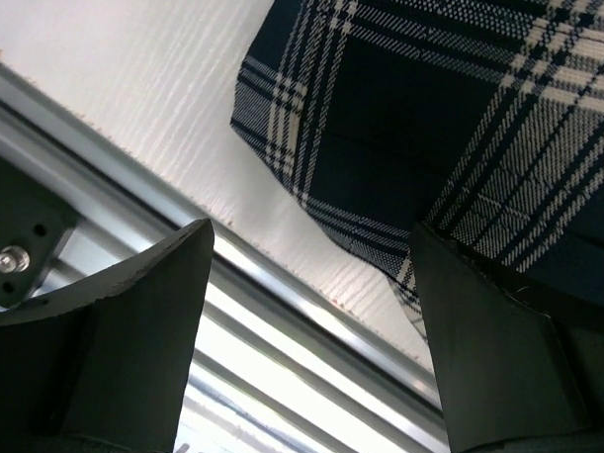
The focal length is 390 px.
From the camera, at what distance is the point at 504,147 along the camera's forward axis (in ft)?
0.427

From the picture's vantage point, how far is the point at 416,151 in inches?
5.47

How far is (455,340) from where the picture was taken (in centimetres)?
11.0

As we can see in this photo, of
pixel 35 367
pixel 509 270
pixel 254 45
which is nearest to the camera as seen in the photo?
pixel 35 367

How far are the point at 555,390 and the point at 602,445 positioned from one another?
0.033 ft

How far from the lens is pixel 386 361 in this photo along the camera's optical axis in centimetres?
17.8

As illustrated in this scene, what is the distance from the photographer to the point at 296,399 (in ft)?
0.606

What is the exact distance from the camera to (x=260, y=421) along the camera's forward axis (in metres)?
0.189

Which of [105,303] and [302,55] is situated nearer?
[105,303]

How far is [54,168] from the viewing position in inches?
6.49

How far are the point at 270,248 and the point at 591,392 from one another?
12.8 centimetres

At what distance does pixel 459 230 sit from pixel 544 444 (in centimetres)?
8.3

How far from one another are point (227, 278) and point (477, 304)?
0.110m

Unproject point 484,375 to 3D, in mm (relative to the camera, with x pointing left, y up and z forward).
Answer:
(-45, -36, 93)

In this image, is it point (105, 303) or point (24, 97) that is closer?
point (105, 303)

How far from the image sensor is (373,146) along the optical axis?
0.143 m

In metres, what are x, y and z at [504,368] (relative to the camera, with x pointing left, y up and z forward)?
(-0.045, -0.031, 0.084)

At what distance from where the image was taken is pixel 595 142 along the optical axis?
0.123 metres

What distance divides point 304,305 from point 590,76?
13.3cm

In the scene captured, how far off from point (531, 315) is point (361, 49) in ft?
0.324

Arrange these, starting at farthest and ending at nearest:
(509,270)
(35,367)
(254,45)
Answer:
(254,45), (509,270), (35,367)

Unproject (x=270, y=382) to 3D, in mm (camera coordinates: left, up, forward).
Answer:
(15, -74, 184)

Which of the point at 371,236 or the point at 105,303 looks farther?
the point at 371,236
